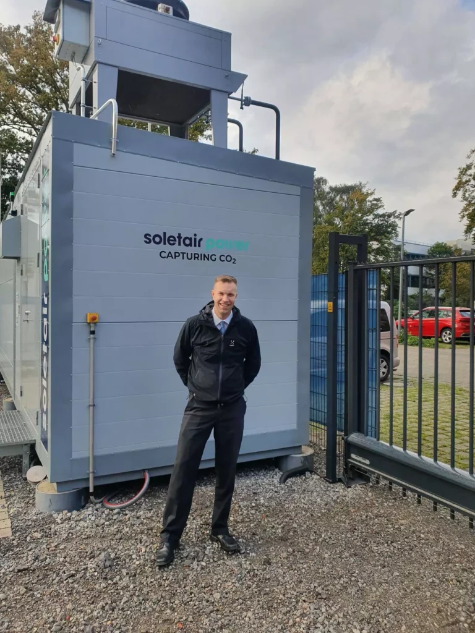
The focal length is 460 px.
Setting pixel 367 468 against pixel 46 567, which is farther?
pixel 367 468

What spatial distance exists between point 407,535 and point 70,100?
5336 millimetres

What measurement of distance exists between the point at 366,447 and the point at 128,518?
1942 millimetres

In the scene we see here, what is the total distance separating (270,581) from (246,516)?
2.84ft

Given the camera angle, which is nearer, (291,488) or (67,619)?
(67,619)

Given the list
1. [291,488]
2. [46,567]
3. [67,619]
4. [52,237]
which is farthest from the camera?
[291,488]

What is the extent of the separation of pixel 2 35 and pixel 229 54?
13649 millimetres

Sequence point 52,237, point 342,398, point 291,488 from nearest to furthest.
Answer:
point 52,237, point 291,488, point 342,398

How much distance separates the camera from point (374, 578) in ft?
9.52

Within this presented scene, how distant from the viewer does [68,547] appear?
3.22m

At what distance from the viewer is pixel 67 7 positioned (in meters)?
4.20

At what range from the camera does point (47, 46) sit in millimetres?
14102

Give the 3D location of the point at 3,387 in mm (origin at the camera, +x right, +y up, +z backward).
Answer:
(-4332, -1311, -8594)

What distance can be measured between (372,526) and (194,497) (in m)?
1.49

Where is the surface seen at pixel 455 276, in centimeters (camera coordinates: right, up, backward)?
(137, 25, -292)

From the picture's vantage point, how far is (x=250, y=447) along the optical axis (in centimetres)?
444

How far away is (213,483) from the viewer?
4.37 m

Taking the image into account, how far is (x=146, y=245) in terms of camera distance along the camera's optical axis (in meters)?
3.91

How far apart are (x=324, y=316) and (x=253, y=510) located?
2478mm

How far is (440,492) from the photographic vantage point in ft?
9.80

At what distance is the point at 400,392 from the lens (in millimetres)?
9039

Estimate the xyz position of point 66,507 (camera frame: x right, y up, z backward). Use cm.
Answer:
(-137, -153, -372)

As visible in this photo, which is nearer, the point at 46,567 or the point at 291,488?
the point at 46,567
